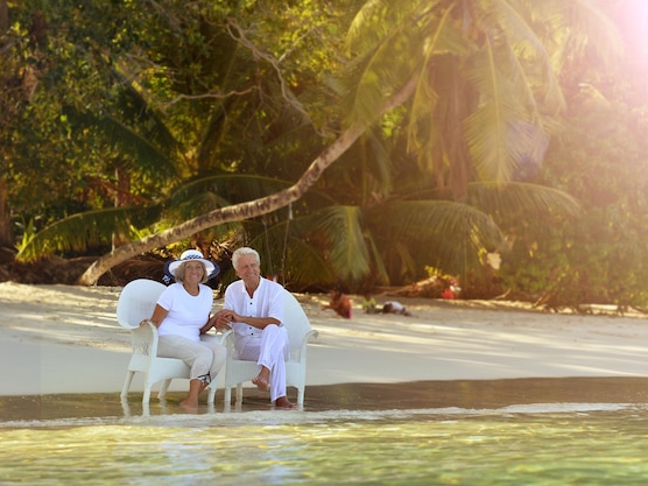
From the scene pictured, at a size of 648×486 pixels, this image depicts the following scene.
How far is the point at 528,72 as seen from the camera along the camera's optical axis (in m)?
32.9

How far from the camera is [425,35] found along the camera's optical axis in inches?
1157

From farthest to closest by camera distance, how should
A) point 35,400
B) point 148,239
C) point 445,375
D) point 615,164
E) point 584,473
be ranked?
point 615,164, point 148,239, point 445,375, point 35,400, point 584,473

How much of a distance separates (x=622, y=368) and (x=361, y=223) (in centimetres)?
1468

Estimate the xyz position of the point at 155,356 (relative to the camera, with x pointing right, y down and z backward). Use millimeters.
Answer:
(-1120, 752, -12839)

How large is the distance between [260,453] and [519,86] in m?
18.8

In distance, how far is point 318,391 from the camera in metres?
14.8

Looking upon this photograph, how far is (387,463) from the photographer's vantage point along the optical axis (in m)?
9.92

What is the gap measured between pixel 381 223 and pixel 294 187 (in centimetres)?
453

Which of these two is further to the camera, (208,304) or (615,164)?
(615,164)

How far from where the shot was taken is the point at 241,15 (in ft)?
90.3

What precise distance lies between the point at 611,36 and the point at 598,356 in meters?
7.38

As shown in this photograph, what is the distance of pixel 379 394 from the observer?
14571 millimetres

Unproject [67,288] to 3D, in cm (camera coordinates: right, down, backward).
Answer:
(-394, 70, -2962)

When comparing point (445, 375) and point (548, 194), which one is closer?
point (445, 375)

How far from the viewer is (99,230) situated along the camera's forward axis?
3298cm

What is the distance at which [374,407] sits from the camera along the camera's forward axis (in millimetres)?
13311

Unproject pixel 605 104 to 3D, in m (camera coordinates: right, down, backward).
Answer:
(5.41, -2.67, -37.05)

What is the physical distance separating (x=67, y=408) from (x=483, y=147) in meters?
16.3

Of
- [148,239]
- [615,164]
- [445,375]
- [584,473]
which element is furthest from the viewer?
[615,164]

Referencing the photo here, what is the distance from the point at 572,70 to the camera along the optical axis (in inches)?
1580

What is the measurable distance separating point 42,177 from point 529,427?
19012mm
